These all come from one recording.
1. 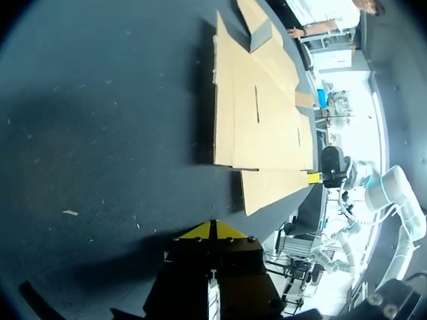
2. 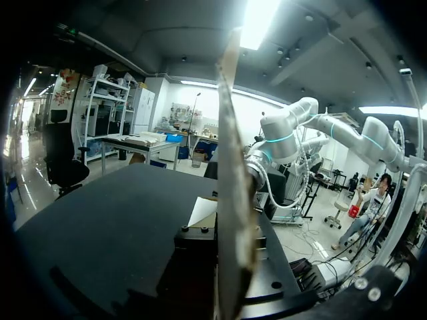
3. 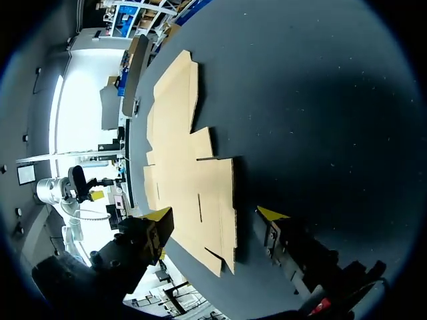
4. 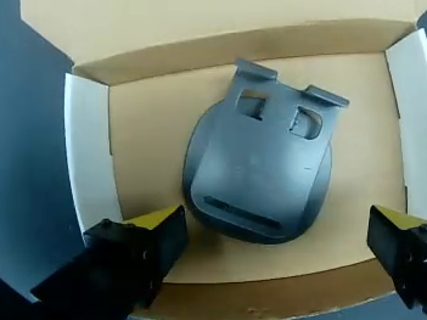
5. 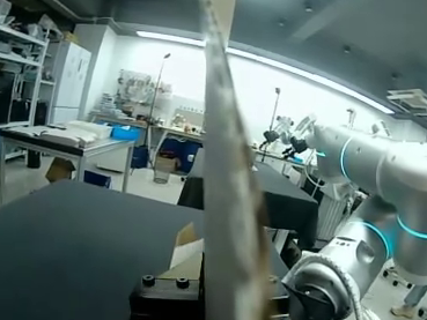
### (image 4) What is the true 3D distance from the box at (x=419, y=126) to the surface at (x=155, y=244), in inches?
5.8 inches

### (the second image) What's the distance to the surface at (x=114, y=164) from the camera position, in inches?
90.4 inches

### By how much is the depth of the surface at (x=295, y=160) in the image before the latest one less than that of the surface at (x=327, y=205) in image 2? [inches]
96.4 inches

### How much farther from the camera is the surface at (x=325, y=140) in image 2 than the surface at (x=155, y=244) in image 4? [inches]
39.6 inches

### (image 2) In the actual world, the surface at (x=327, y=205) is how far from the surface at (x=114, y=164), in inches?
192.5 inches

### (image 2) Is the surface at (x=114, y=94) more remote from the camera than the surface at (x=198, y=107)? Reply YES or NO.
NO

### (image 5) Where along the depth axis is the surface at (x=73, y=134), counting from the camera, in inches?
53.0 inches

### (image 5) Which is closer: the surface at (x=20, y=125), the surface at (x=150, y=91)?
The surface at (x=20, y=125)

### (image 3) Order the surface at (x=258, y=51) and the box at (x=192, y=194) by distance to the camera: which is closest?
The surface at (x=258, y=51)

